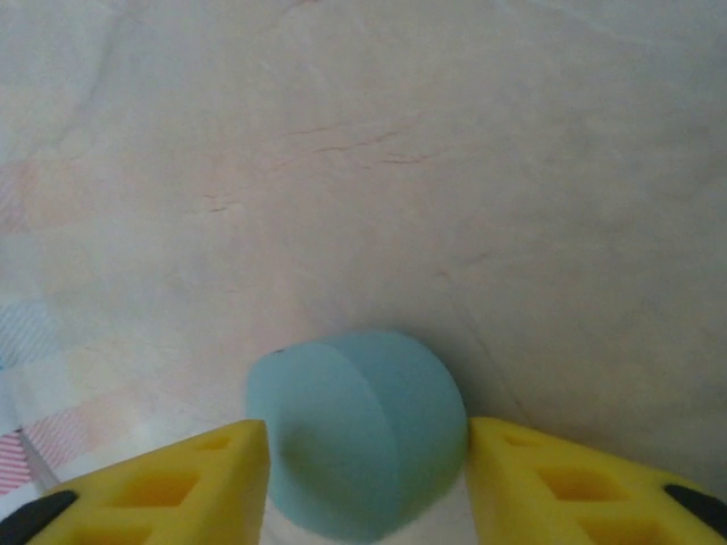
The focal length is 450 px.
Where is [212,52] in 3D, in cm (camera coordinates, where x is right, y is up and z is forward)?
(-4.0, 6.1, 12.2)

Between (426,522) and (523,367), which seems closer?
(523,367)

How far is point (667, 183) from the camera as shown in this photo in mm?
64

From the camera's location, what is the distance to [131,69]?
0.502 ft

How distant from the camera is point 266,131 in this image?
11.7cm

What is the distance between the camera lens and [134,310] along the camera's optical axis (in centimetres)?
20.9

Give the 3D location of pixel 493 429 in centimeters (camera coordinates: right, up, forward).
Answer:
(2.5, -2.9, 8.3)

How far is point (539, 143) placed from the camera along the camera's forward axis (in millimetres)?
74

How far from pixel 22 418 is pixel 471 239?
2.126ft

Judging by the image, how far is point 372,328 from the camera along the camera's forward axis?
110 mm

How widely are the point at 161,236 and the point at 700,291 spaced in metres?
0.165

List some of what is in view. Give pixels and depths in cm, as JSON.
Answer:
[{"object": "light-blue oval charging case", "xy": [358, 436], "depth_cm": 8.0}]

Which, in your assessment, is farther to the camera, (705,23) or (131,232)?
(131,232)

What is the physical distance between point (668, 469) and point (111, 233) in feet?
0.703

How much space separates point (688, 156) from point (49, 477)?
662 mm

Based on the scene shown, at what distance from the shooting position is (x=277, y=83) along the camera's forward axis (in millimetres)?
109

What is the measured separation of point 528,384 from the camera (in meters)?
0.087
